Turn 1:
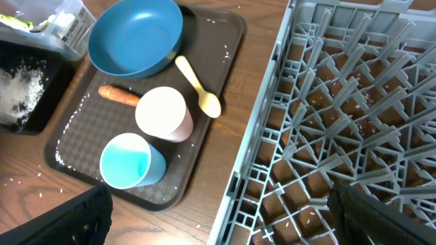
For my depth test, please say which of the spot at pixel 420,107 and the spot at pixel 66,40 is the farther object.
the spot at pixel 66,40
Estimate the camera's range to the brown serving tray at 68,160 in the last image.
about 41.7 cm
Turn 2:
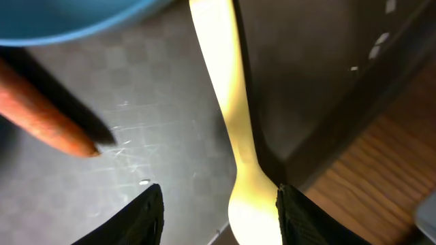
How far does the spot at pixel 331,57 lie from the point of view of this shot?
about 12.1 cm
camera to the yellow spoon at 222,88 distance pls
about 12.1 cm
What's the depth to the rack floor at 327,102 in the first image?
about 36.5 cm
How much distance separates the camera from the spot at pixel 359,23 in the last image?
about 11.7 cm
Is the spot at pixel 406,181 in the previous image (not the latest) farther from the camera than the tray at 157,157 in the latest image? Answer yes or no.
yes
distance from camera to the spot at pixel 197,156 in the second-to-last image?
about 37.9 cm
